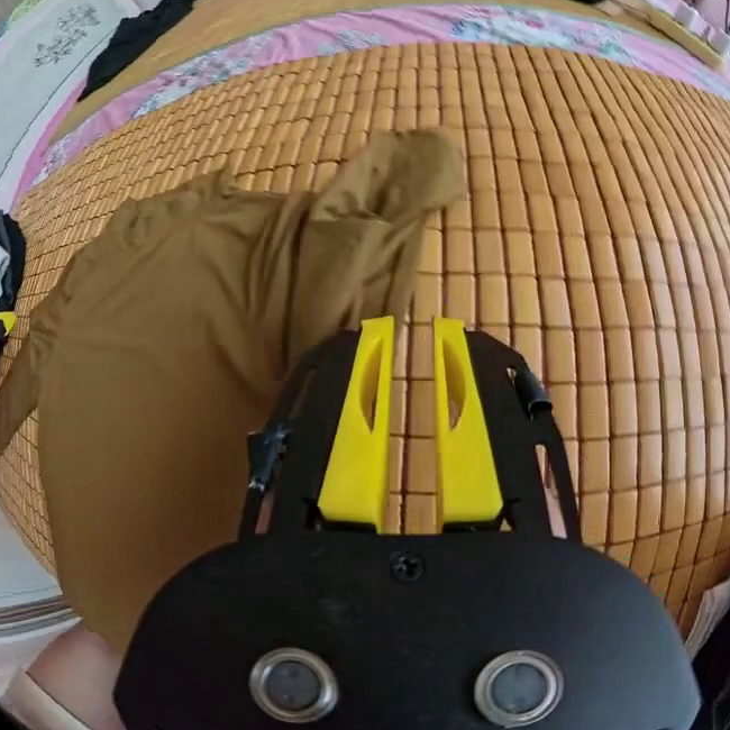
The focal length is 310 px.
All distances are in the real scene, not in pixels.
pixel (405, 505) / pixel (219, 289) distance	20.9 cm
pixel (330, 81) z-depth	25.2 cm
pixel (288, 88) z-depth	26.5 cm
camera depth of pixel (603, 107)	17.2 cm
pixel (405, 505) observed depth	18.0 cm
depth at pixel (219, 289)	23.6 cm
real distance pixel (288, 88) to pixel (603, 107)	34.3 cm
